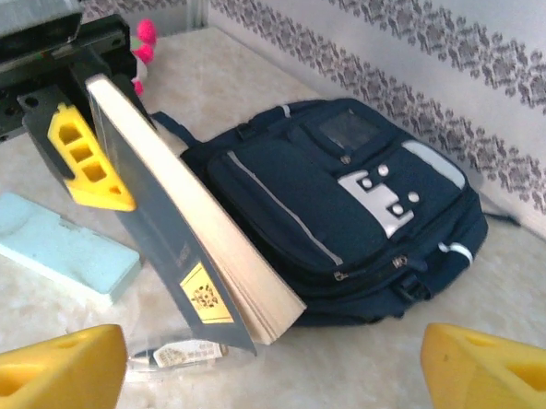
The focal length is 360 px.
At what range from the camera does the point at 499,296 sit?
50.4 centimetres

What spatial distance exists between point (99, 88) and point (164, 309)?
0.30m

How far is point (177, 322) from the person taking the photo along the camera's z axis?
15.56 inches

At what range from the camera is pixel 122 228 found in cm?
46.4

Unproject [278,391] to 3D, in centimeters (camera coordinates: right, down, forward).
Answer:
(0.6, 19.1, 36.7)

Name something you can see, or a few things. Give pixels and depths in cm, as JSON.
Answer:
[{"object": "book", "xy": [198, 248], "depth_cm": 15.1}, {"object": "student bag", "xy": [346, 202], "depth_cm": 48.5}]

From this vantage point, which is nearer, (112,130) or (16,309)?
(112,130)

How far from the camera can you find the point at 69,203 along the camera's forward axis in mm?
474

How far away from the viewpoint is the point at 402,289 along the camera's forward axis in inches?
16.94

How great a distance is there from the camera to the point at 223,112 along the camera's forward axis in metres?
0.68

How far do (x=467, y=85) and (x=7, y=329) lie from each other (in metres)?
0.71

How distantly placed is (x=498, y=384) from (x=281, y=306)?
92 mm

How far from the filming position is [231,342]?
0.18m

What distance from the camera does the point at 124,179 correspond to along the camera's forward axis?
19.5 centimetres

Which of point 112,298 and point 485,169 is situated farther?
point 485,169

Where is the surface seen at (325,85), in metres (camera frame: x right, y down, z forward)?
(0.112, -0.256, 0.779)

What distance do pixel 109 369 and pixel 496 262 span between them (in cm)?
59.9

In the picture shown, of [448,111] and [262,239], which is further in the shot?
[448,111]
